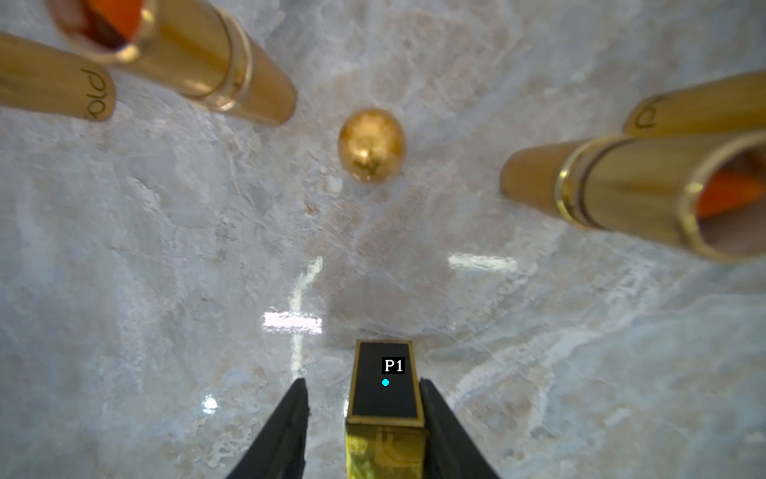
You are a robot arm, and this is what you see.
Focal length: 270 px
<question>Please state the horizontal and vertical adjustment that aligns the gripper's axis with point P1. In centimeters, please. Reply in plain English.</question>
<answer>Before approaching point P1, the arm must first move 0.6cm right and 0.9cm up.</answer>
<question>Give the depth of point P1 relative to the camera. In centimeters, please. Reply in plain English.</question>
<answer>The scene depth at point P1 is 8.9cm.</answer>
